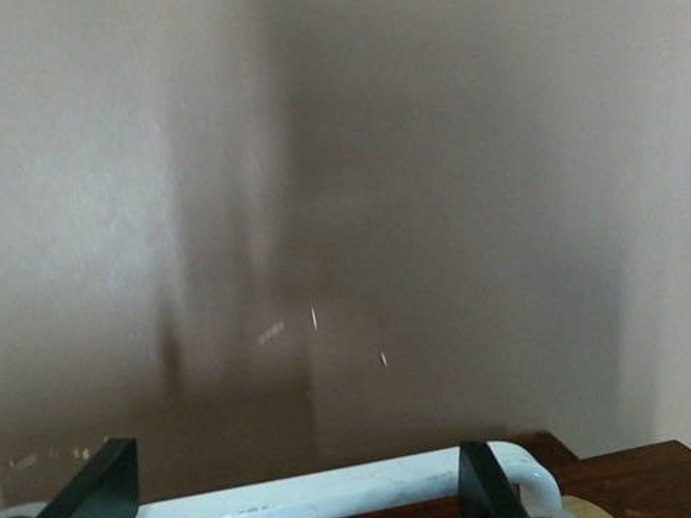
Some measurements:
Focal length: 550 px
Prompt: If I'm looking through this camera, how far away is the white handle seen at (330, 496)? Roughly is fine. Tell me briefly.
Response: Roughly 153mm.

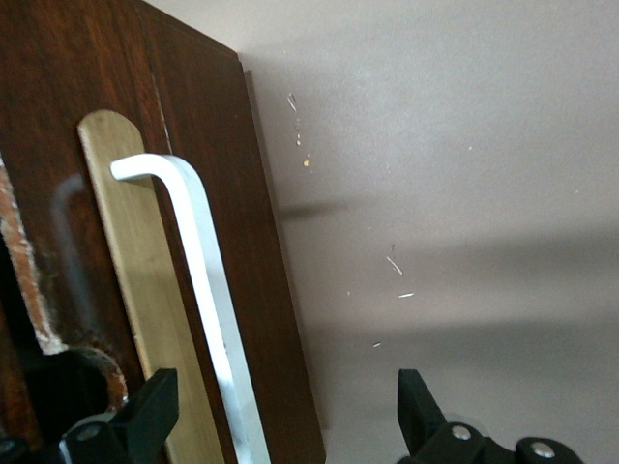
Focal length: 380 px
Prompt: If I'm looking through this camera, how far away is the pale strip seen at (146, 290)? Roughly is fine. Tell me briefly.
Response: Roughly 150mm.

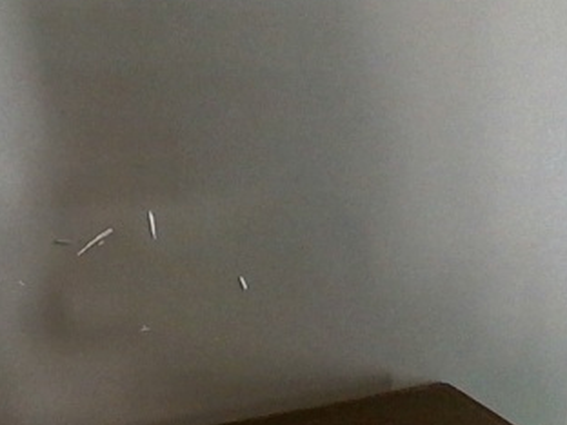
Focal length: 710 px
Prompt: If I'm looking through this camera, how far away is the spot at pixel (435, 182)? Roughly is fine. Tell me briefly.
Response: Roughly 330mm.

